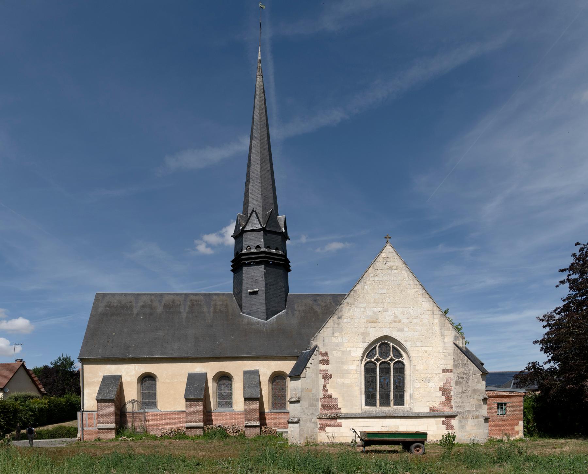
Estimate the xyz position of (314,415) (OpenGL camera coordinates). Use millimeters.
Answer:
(760, -6748, -17969)

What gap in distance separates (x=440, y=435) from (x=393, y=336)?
13.3 ft

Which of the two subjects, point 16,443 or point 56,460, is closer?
point 56,460

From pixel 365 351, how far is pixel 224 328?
1007 cm

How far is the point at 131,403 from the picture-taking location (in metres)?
24.5

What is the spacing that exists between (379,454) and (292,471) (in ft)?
15.9

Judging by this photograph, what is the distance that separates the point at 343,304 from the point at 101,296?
16078 mm

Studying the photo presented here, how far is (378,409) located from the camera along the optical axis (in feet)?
60.4

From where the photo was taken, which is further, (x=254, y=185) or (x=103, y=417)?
(x=254, y=185)

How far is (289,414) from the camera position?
19609 millimetres

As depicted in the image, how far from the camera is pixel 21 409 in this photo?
19.9 meters

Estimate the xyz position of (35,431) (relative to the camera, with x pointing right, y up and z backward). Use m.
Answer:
(-14.10, -10.62, -25.91)

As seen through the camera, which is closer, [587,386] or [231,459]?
[231,459]

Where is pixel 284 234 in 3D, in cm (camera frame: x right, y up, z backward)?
(-57, 14, -2817)

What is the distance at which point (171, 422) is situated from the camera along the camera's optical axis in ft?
79.8

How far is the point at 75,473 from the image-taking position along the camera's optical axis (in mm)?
10336

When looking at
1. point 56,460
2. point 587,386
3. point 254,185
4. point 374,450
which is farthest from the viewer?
point 254,185

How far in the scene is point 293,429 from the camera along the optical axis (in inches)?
705

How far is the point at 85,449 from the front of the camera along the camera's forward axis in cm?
1792

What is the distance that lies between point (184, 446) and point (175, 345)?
7013 mm

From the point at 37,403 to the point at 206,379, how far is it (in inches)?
640

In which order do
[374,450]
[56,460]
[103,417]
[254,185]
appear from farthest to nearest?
[254,185] → [103,417] → [374,450] → [56,460]

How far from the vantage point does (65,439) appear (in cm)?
2494
